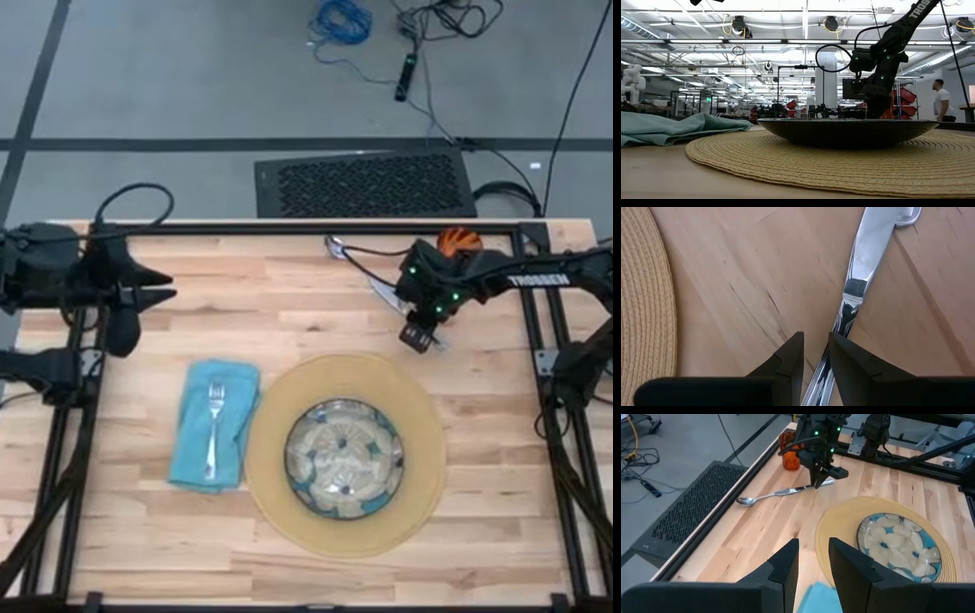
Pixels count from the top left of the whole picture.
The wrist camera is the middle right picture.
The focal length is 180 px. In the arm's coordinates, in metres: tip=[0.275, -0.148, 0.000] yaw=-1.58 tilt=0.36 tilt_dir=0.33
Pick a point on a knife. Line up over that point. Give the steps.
Knife: at (864, 268)
Where the gripper would land: (816, 335)
Offset right in the picture ≈ 0.030 m
Offset up in the picture ≈ 0.042 m
Picture right, in the arm's axes = (cos(yaw), sin(yaw)) = (cos(-1.58), sin(-1.58)) = (-0.009, -1.000)
Picture up, in the arm's axes = (-sin(yaw), cos(yaw)) = (1.000, -0.009)
Move = offset right × picture right + offset up × picture up = 0.030 × (-0.009, -1.000) + 0.042 × (1.000, -0.009) = (0.042, -0.030) m
Goal = tip + move = (0.275, -0.148) + (0.042, -0.030) = (0.317, -0.178) m
Distance to move = √(0.042² + (-0.030)²) = 0.052 m
Already lined up (within 0.02 m)? 0.052 ≥ 0.02, so no
